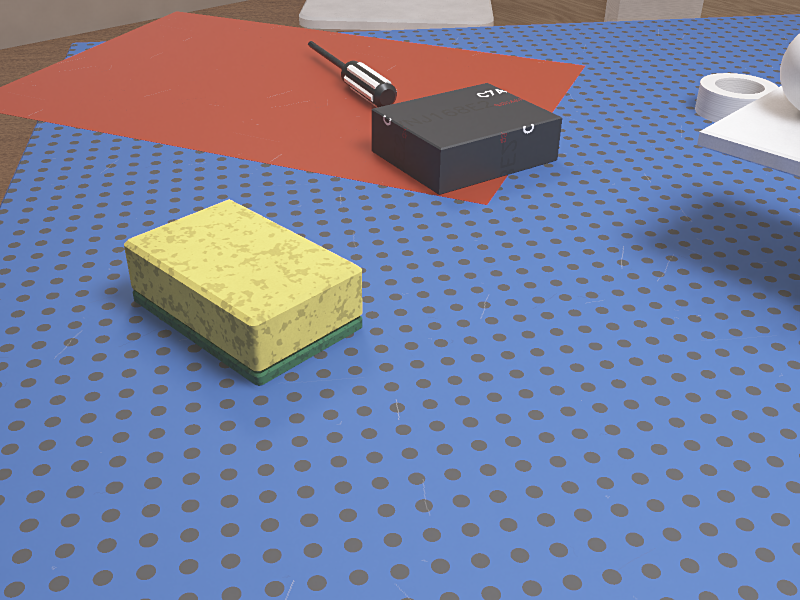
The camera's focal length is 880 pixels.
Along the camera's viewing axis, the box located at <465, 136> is 0.481 m out.
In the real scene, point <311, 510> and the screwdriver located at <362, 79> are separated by 0.377 m, point to point.
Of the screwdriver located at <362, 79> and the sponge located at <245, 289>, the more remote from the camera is the screwdriver.
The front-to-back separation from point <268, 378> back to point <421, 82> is 0.295 m.
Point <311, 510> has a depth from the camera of 0.288 m.
